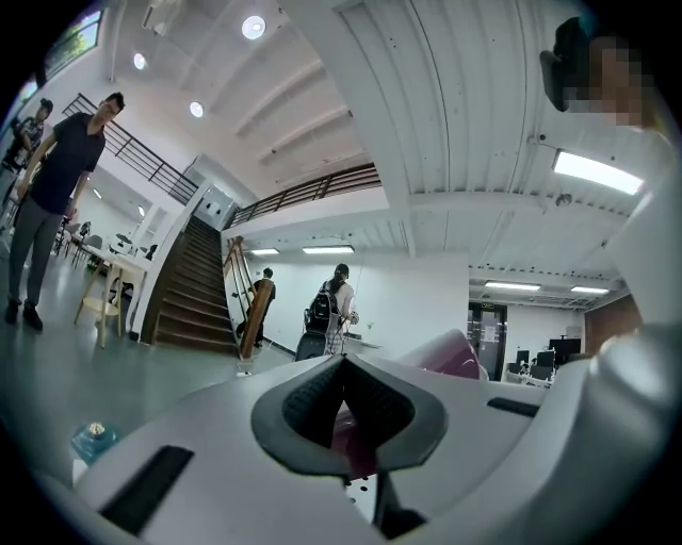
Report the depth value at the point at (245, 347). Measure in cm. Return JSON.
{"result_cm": 210.3}
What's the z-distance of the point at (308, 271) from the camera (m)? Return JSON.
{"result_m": 3.893}
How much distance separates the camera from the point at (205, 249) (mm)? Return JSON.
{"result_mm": 3338}
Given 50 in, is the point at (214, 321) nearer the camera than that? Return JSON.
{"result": false}
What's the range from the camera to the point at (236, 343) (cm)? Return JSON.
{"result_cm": 215.0}
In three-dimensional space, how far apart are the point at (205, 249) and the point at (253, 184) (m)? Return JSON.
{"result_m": 4.043}
